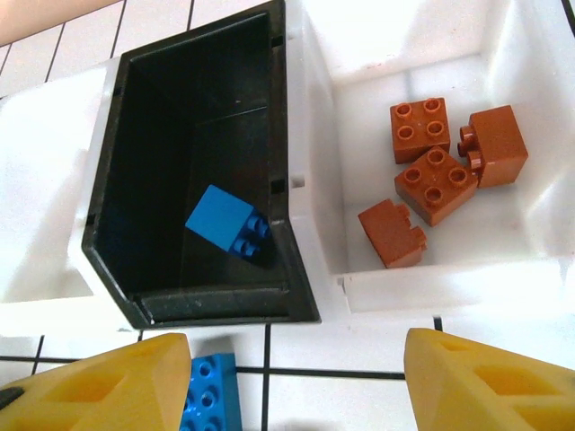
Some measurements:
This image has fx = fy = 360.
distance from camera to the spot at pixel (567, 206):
14.2 cm.
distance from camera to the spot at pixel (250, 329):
22.7 cm.
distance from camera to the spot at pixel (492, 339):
18.0 cm.
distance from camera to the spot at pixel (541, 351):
17.1 cm.
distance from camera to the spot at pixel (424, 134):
20.6 cm.
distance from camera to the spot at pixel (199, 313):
20.4 cm.
